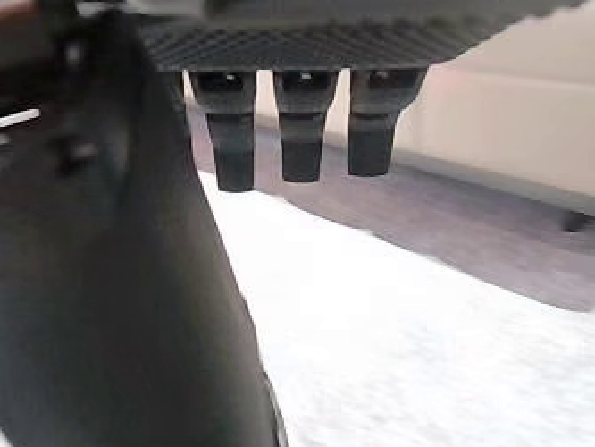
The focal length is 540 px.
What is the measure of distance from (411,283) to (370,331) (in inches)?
4.14

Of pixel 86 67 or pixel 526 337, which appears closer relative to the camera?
pixel 86 67

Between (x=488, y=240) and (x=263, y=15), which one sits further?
(x=488, y=240)

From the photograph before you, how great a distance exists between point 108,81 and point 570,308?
0.71 metres

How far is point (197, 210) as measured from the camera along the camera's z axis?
7.0 centimetres

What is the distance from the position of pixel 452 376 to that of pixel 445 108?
35.8cm

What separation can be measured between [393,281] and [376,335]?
4.02 inches

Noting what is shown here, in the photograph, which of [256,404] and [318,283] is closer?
[256,404]

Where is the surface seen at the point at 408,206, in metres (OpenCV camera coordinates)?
(0.177, -0.029, 0.885)

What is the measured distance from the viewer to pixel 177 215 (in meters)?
0.07

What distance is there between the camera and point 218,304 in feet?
0.25

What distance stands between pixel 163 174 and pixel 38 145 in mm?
15

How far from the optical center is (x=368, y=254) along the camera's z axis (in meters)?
0.80

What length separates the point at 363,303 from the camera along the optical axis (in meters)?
0.71

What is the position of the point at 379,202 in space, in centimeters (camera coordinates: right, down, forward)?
(13.4, -3.6, 90.6)

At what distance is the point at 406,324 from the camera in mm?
675

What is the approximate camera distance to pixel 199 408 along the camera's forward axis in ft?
0.26

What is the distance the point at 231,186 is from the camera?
152mm

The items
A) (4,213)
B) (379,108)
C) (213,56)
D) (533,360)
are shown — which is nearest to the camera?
(4,213)

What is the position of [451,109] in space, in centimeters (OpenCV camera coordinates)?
(20.7, -15.5, 75.1)

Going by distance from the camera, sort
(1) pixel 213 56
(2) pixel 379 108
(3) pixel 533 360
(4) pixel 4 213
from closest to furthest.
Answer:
(4) pixel 4 213 < (1) pixel 213 56 < (2) pixel 379 108 < (3) pixel 533 360

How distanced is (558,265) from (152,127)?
0.76m

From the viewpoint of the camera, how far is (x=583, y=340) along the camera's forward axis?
62.4 centimetres
